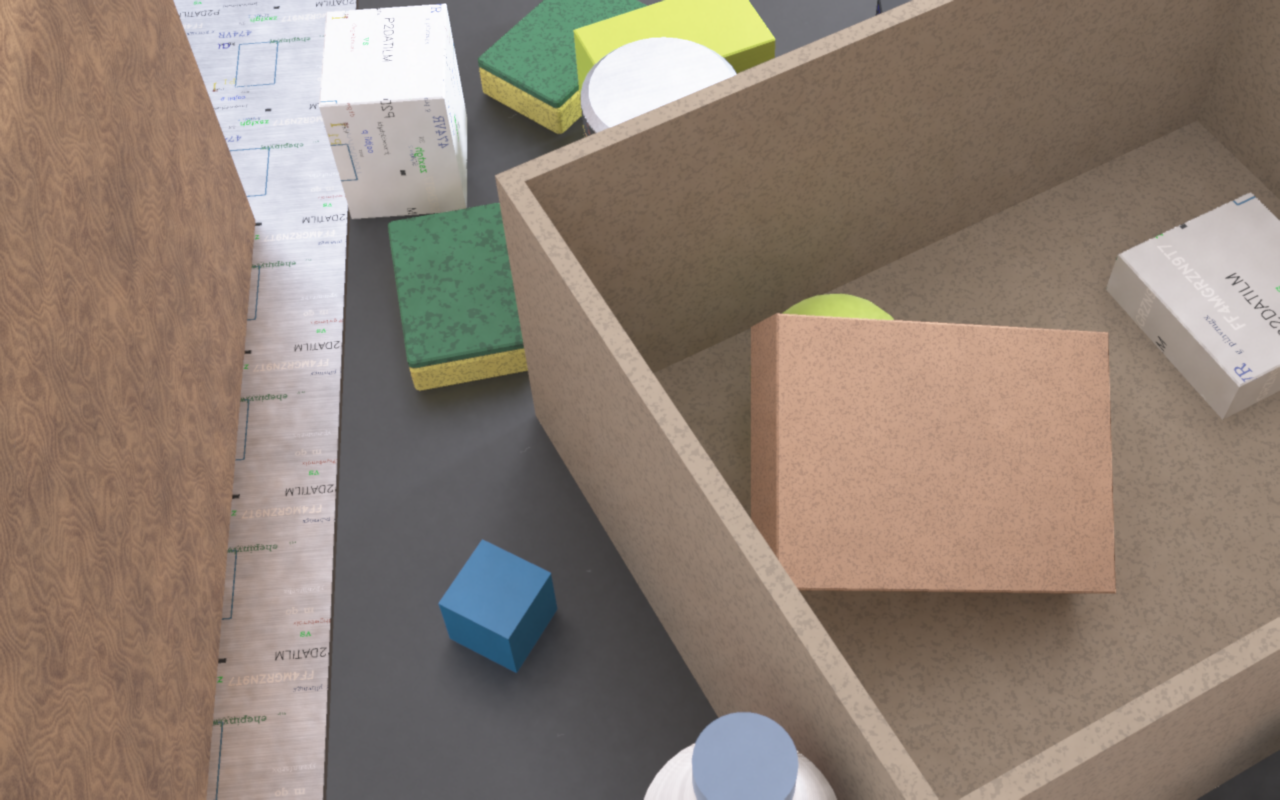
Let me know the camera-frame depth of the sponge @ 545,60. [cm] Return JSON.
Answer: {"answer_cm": 83.6}
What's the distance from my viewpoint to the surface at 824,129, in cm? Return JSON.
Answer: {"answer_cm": 66.6}
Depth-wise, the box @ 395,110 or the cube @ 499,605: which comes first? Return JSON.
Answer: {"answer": "cube"}
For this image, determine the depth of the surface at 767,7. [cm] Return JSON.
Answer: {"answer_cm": 89.0}
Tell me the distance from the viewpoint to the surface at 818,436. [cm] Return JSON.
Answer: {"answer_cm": 61.6}
